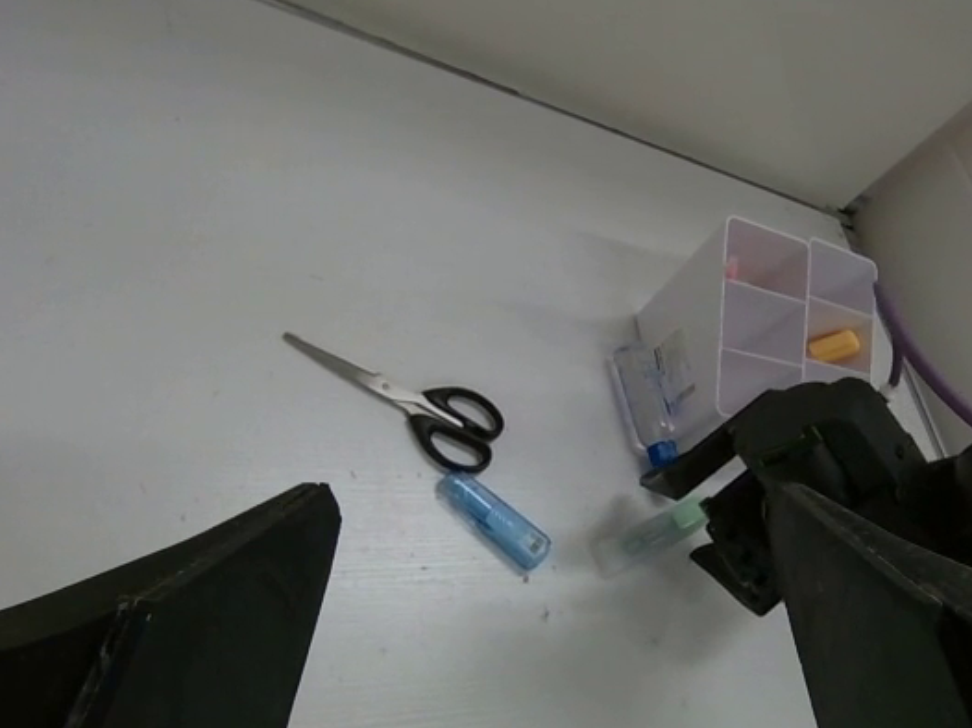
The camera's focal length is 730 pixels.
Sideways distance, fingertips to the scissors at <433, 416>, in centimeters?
Left: 9.3 cm
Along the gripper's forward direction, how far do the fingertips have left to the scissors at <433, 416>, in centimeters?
Roughly 23.0 cm
